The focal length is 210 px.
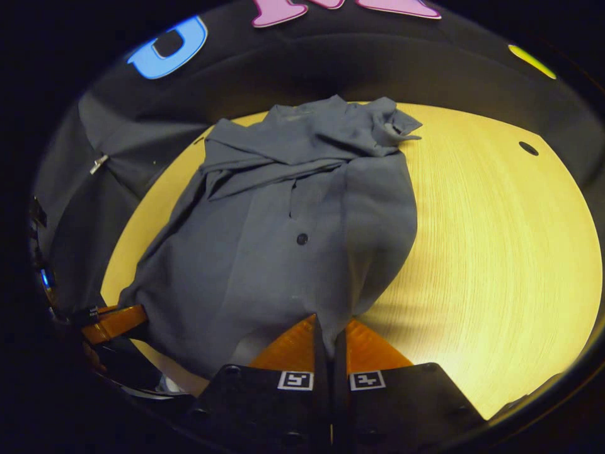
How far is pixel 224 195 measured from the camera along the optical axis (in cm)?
30.9

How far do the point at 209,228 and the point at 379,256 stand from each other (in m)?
0.236

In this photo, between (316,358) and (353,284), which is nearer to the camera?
(316,358)

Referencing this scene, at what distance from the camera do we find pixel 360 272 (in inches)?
6.72

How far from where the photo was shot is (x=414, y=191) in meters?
0.227

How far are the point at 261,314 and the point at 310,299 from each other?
53 millimetres

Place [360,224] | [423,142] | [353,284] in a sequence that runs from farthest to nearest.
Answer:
[423,142]
[360,224]
[353,284]

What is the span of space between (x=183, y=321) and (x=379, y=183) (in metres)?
0.310

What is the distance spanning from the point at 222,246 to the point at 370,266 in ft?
0.612

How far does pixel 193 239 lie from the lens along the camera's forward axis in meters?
0.276

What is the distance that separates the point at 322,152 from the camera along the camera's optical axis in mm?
280

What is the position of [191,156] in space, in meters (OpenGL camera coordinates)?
(-0.348, 0.242, -0.518)

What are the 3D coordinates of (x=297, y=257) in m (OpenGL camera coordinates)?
(-0.006, -0.036, -0.208)

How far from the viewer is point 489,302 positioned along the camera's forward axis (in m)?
0.120

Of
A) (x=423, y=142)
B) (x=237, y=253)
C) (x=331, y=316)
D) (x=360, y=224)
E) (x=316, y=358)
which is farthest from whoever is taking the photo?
(x=423, y=142)

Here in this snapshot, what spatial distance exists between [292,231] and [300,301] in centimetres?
9.3

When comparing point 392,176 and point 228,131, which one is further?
point 228,131

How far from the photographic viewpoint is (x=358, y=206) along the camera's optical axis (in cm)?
20.8

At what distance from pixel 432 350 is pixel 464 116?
0.527 metres

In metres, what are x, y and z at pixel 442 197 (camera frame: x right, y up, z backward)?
(0.174, 0.044, -0.207)

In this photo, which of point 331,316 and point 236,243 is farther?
point 236,243

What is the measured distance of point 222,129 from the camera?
372 millimetres

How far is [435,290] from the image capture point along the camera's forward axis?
154mm
